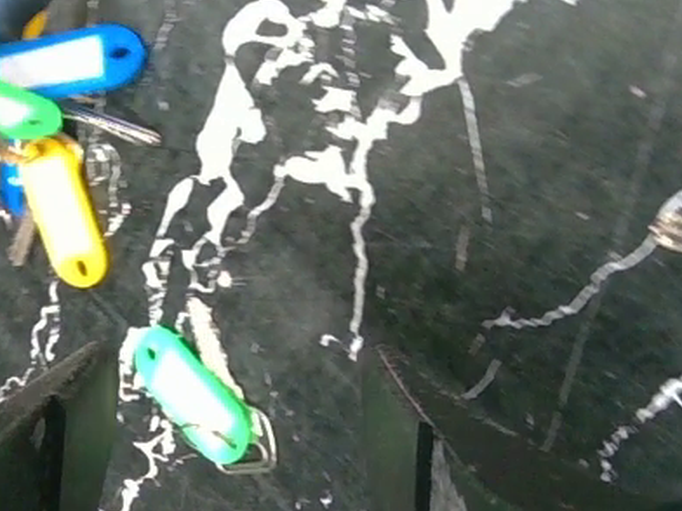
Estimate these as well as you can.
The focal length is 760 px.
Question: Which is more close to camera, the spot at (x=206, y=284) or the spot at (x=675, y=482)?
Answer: the spot at (x=675, y=482)

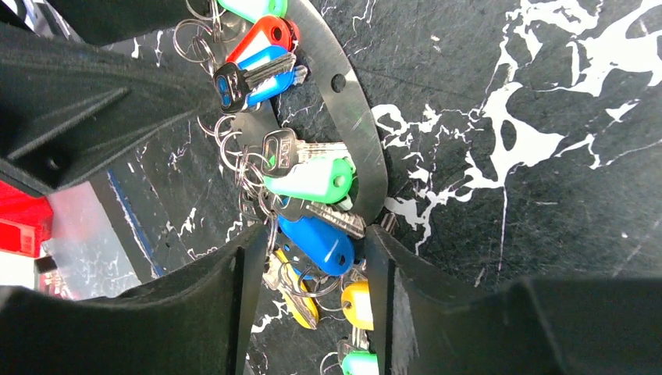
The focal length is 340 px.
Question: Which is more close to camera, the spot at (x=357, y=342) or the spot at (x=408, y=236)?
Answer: the spot at (x=408, y=236)

